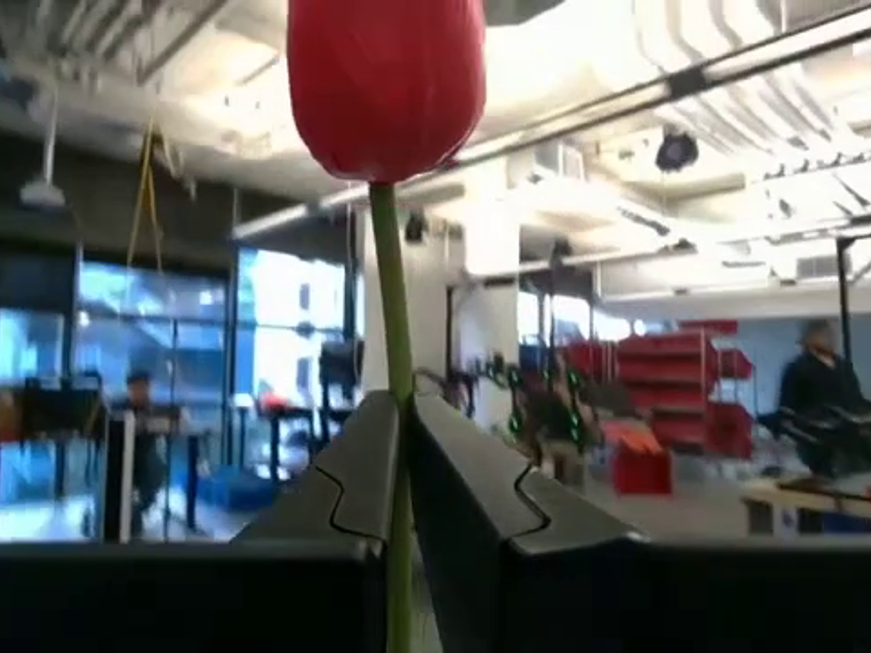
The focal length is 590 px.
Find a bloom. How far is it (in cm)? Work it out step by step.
Position in the image: (387, 82)
Edges: (291, 91), (485, 91)
Apparent size = 485 - 291 = 194 px
Actual size ~ 3.3 cm
Depth = focal length * actual size / apparent size = 590 * 3.3 / 194 = 10.0 cm
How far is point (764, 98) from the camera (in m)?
3.035
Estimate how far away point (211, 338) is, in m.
4.932
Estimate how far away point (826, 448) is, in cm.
217.6
